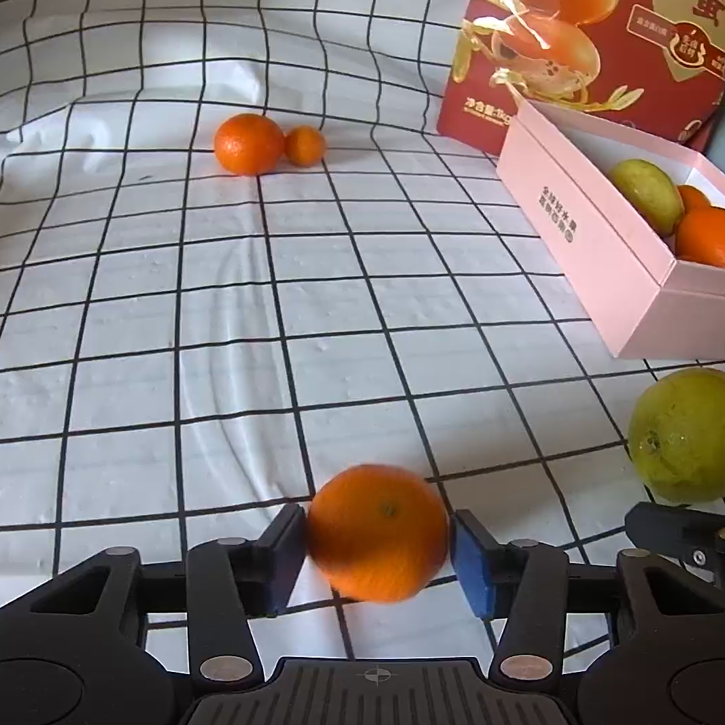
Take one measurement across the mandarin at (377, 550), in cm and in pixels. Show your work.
Physical span ≈ 3.8 cm
Edge pixels: (377, 464), (377, 601)
Span in pixels = 601 - 464 = 137 px
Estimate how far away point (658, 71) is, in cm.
29.8
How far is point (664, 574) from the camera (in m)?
0.079
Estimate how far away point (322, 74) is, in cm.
32.7
